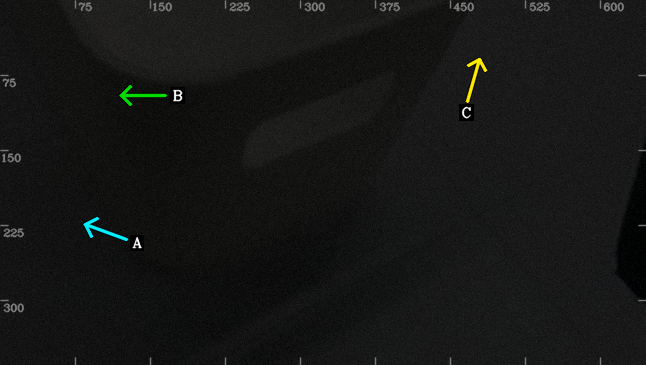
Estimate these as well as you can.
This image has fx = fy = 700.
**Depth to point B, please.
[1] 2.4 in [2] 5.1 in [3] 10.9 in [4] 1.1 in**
2

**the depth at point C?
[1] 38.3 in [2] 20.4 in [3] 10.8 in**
3

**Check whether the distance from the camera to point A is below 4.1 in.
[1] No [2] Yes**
1

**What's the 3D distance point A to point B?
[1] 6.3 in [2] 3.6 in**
2

